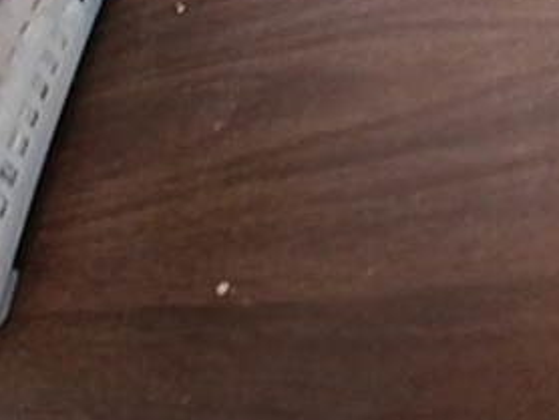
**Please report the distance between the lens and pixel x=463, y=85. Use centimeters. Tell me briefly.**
Maybe 15.0 centimetres.

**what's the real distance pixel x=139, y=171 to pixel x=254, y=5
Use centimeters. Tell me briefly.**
About 6.2 centimetres apart.

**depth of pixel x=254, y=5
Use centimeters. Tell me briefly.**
It's roughly 20.4 centimetres from the lens.

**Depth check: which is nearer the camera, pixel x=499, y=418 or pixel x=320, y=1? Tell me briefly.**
Pixel x=499, y=418 sits closer.

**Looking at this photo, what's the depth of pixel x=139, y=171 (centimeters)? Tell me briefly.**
About 19.5 centimetres.

